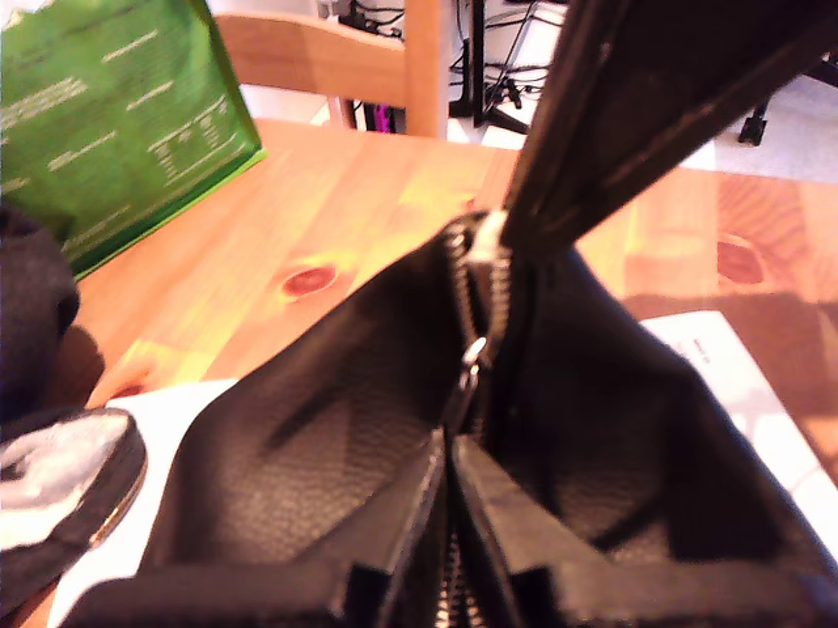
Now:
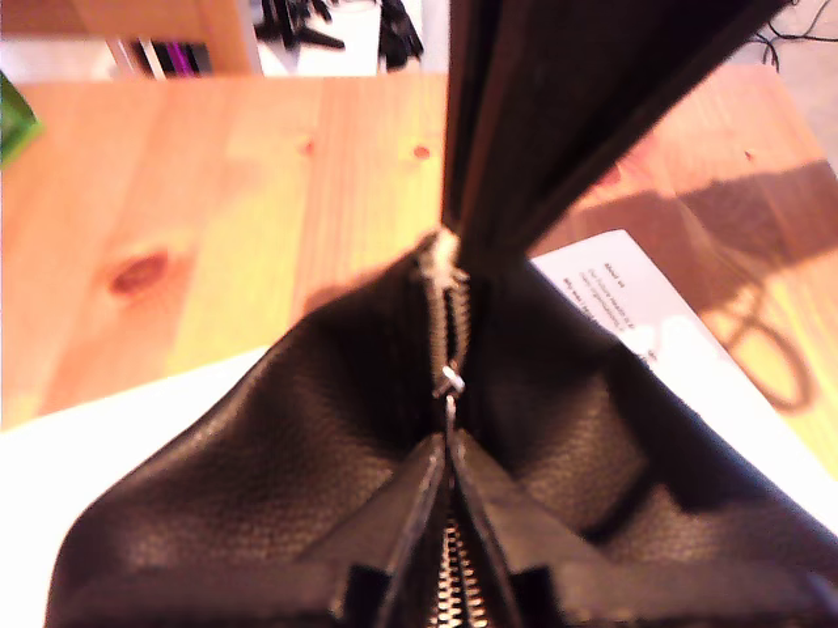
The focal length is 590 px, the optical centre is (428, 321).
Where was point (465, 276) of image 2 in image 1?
moved
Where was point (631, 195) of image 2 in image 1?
[770, 294]
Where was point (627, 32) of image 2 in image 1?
moved
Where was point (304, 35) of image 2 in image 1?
[493, 116]
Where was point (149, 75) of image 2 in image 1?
[354, 127]
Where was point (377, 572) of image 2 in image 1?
on the gripper
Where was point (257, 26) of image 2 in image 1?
[452, 102]
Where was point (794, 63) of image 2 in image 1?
out of view
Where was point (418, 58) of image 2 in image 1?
hidden
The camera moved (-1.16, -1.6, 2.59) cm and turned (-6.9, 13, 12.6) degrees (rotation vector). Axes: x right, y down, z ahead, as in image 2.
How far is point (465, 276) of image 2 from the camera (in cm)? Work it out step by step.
Same point in image 1: it moved, so can't triangulate
Estimated depth: about 11.5 cm
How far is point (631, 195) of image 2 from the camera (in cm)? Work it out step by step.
Same point in image 1: (770, 294)
Lens distortion: small
Corrected for the turn = (770, 294) rotated by (6.9, -13, -12.6) degrees = (595, 173)
Disparity in x = 595 - 631 = -36 px
Pixels from centre = 595 - 428 = 167 px
Depth = (focal length * move right - pixels from centre * move ahead) / disparity = (590 * (-1.16) - 167 * 2.59) / (-36) = (-684.4 - 432.53) / (-36) = -1116.93 / (-36) = 31.0 cm
